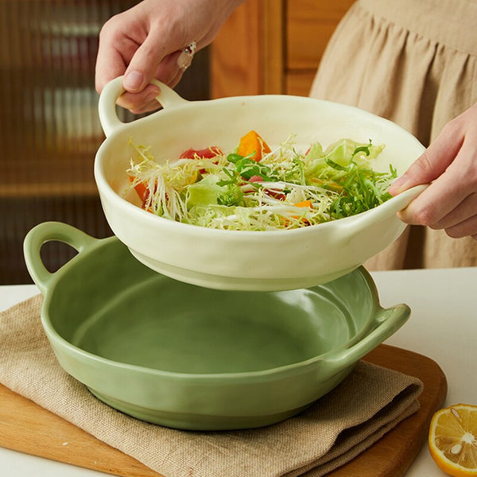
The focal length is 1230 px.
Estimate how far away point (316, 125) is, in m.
0.84
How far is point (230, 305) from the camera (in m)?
0.83
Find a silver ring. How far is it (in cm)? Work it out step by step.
Location: (187, 56)
Edge pixels: (180, 68), (194, 41)
Size in the image = √((194 - 180)² + (68 - 41)²) = 30 px
Real size ≈ 2.2 cm
Depth = focal length × real size / size in the image = 1230 × 2.2 / 30 = 90.2 cm
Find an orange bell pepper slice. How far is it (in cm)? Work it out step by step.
Location: (253, 146)
Edge pixels: (240, 141), (269, 152)
Size in the image = √((269 - 240)² + (152 - 141)²) = 31 px
Real size ≈ 2.0 cm
Depth = focal length × real size / size in the image = 1230 × 2.0 / 31 = 79.4 cm
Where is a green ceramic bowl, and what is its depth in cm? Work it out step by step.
Location: (199, 337)
Edge pixels: (43, 315), (358, 359)
Size in the image = √((358 - 43)² + (359 - 315)²) = 318 px
Real size ≈ 20.1 cm
Depth = focal length × real size / size in the image = 1230 × 20.1 / 318 = 77.7 cm
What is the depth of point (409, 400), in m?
0.73
